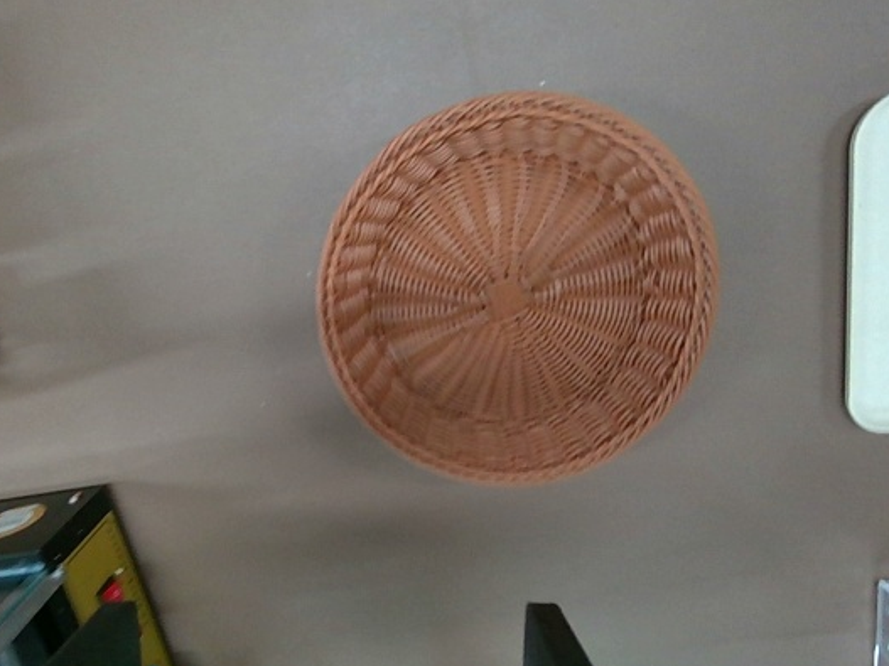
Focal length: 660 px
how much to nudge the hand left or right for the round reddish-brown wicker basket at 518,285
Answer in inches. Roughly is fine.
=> right by 5
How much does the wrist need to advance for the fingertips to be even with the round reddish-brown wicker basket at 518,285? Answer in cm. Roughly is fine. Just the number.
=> 37
